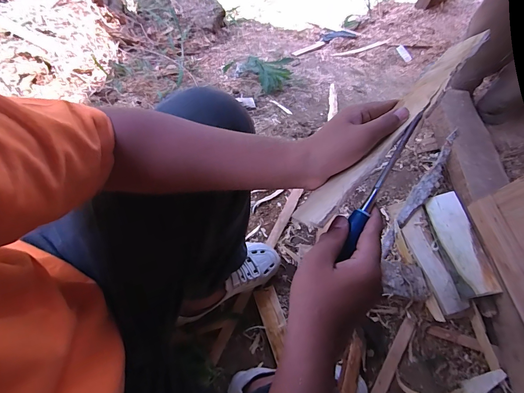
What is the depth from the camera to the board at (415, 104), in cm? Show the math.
Opposite edges: (485, 31), (304, 223)
True size across the view ≈ 30.3 cm
Apparent size = sqrt((485 - 304)^2 + (223 - 31)^2) = 264 px
Focal length ≈ 310 px
Depth = focal length * true size / apparent size = 310 * 30.3 / 264 = 35.6 cm
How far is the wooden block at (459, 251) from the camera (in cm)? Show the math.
Opposite edges: (436, 195), (483, 296)
True size across the view ≈ 27.6 cm
Apparent size = sqrt((483 - 436)^2 + (296 - 195)^2) = 111 px
Depth = focal length * true size / apparent size = 310 * 27.6 / 111 = 77.1 cm
